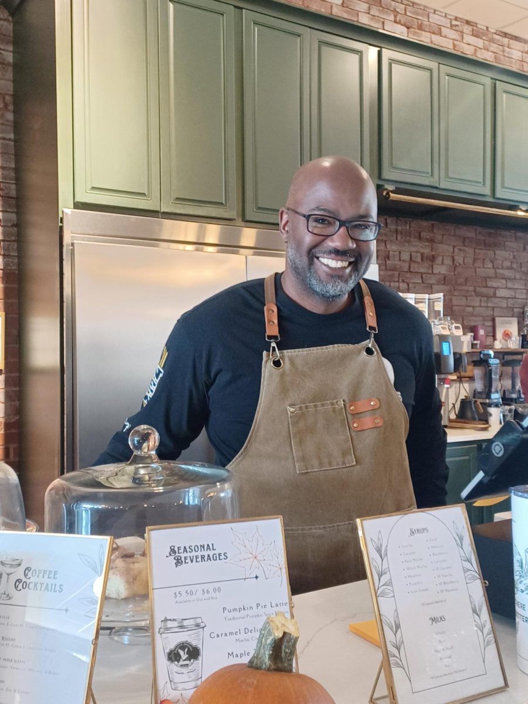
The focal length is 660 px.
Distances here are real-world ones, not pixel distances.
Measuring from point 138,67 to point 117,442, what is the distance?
1.79 m

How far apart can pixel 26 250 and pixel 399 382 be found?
1841 mm

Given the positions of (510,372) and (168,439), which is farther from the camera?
(510,372)

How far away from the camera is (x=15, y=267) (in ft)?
9.45

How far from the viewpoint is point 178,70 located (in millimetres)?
2758

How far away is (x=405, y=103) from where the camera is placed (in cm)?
350

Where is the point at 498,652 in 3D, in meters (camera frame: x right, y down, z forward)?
(0.27, 0.35, 0.77)

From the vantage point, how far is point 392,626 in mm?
697

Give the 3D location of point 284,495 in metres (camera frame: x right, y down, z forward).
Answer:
(0.04, 0.31, 1.43)

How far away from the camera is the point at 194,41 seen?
280cm

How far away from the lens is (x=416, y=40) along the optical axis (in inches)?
138

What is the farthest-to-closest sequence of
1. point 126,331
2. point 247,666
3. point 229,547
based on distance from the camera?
point 126,331 > point 229,547 > point 247,666

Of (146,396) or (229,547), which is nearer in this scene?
(229,547)

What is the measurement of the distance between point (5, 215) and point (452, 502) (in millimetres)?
2515

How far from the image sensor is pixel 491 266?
4441mm

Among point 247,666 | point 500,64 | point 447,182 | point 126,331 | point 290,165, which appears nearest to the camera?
point 247,666

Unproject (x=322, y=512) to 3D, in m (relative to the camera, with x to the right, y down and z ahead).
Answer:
(0.13, 0.35, 1.44)

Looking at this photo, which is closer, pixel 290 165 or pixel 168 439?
pixel 168 439

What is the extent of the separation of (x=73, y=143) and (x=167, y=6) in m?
0.75

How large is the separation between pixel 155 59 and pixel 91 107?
1.22 feet

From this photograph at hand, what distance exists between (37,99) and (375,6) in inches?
86.9

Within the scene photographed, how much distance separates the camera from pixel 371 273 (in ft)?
10.5

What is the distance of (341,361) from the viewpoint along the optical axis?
1505 mm
